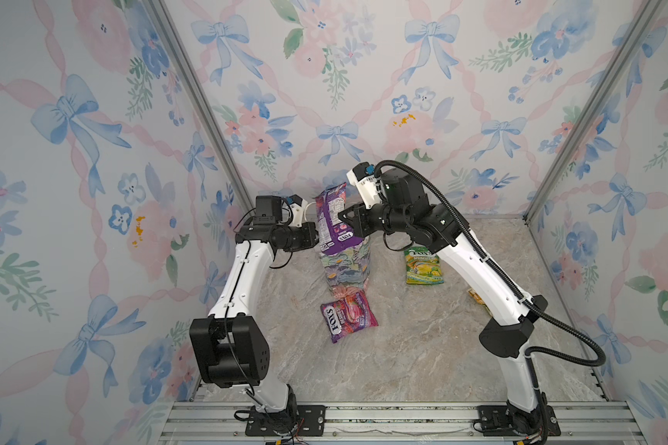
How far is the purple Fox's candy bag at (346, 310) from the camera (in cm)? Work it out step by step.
Real span ≈ 14.2 cm
Edge pixels: (325, 318), (367, 302)
Apparent span = √((367 − 325)² + (318 − 302)²) = 45 px
Focal length ≈ 290 px
Depth = focal length × real span / apparent span = 290 × 14.2 / 45 = 91.5 cm
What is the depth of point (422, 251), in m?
1.096
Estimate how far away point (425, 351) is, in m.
0.874
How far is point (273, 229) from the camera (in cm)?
61.1
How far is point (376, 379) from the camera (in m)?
0.823
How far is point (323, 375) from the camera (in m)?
0.833
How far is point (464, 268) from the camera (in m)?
0.510
